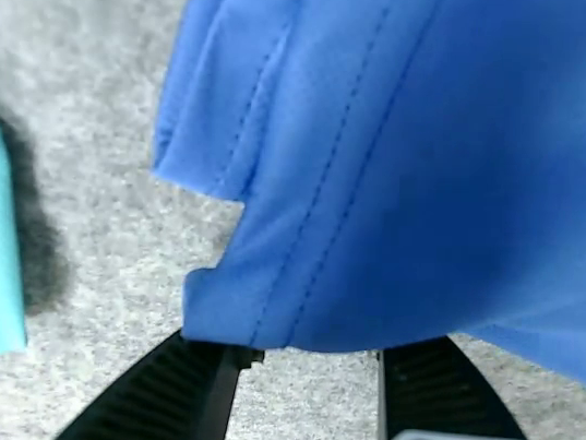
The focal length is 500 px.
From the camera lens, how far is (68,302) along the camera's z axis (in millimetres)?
133

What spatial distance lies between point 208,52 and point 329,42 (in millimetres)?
20

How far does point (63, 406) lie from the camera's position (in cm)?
17.0

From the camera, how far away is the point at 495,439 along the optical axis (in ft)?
0.256

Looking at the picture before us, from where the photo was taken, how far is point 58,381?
0.521ft

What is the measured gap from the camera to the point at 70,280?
0.126m

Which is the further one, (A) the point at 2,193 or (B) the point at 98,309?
(B) the point at 98,309

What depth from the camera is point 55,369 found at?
154 mm

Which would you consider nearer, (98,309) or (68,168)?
(68,168)

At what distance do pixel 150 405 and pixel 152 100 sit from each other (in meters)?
0.056

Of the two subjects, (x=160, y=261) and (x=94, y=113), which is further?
(x=160, y=261)

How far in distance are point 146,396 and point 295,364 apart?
69 millimetres

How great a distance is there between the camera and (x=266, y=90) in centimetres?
8.6

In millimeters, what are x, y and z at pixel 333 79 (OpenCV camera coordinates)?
(6, -22, 78)

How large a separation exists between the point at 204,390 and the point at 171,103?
2.10 inches

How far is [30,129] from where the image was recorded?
9.6cm

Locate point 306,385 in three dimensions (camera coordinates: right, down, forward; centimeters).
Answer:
(0.4, 5.4, 16.1)

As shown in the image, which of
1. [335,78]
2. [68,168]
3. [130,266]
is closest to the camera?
[335,78]

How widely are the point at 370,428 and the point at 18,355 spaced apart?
0.395 feet

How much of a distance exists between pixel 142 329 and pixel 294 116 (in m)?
0.087

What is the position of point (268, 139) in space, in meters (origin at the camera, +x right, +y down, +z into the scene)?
(-0.004, -0.014, 0.087)

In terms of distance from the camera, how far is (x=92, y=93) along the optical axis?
9.1 cm

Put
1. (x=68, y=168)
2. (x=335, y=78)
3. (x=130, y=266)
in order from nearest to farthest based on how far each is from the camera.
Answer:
(x=335, y=78) → (x=68, y=168) → (x=130, y=266)
